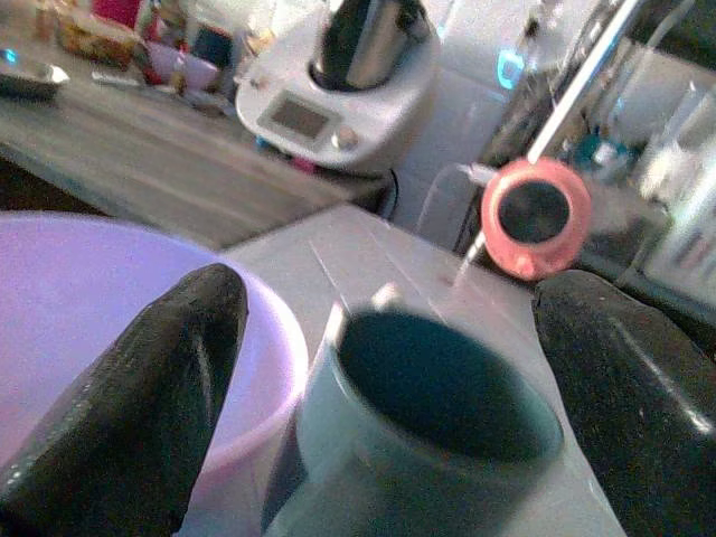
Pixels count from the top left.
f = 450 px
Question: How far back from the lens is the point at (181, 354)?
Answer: 7 cm

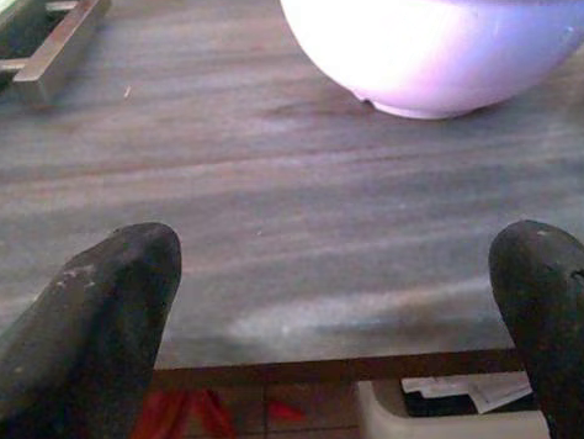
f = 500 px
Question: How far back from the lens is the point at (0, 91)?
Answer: 24 cm

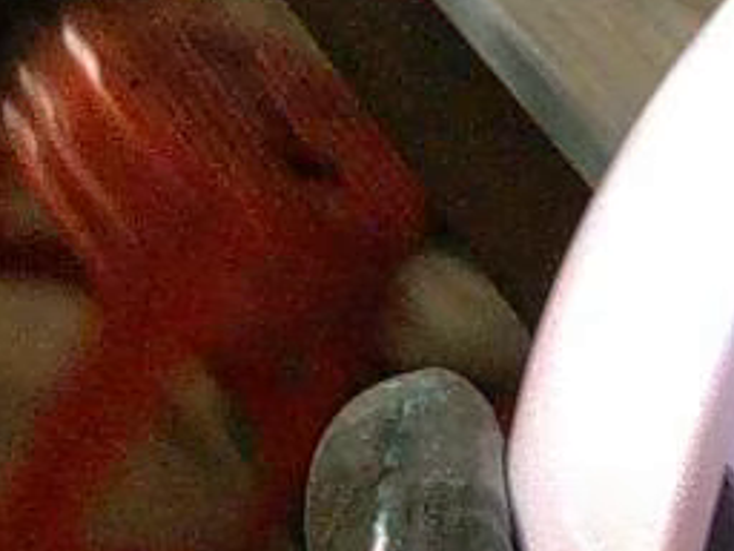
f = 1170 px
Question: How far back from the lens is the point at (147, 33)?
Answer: 88 cm

